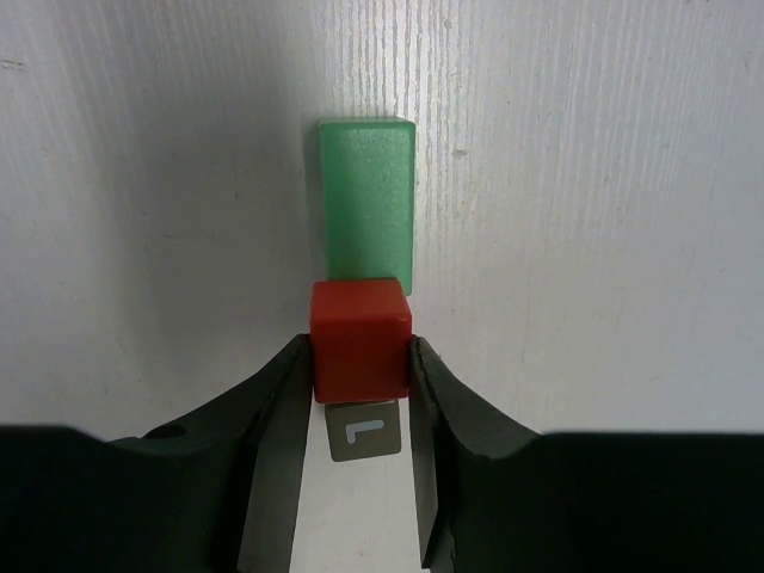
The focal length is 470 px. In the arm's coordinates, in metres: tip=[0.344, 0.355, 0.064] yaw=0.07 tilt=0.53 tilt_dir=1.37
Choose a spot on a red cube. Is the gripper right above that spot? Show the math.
Red cube: pixel (359, 316)
Going straight down, the gripper lands at: (362, 345)
Gap right in the picture ≈ -0.002 m
Gap up in the picture ≈ 0.014 m
Picture right, in the arm's axes = (cos(yaw), sin(yaw)) = (cos(0.07), sin(0.07)) = (0.998, 0.070)
Picture up, in the arm's axes = (-sin(yaw), cos(yaw)) = (-0.070, 0.998)
Move = gap right × picture right + gap up × picture up = -0.002 × (0.998, 0.070) + 0.014 × (-0.070, 0.998) = (-0.003, 0.014) m
Goal = tip + move = (0.344, 0.355) + (-0.003, 0.014) = (0.341, 0.369) m
Length of the move = √((-0.003)² + 0.014²) = 0.014 m
Lined up (within 0.02 m)? 0.014 < 0.02, so yes
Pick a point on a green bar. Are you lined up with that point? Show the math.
Green bar: pixel (367, 154)
Going straight down, the gripper lands at: (362, 345)
Gap right in the picture ≈ 0.004 m
Gap up in the picture ≈ 0.057 m
Picture right, in the arm's axes = (cos(yaw), sin(yaw)) = (cos(0.07), sin(0.07)) = (0.998, 0.070)
Picture up, in the arm's axes = (-sin(yaw), cos(yaw)) = (-0.070, 0.998)
Move = gap right × picture right + gap up × picture up = 0.004 × (0.998, 0.070) + 0.057 × (-0.070, 0.998) = (0.000, 0.057) m
Goal = tip + move = (0.344, 0.355) + (0.000, 0.057) = (0.344, 0.412) m
Length of the move = √(0.000² + 0.057²) = 0.057 m
Lined up (within 0.02 m)? 0.057 ≥ 0.02, so no
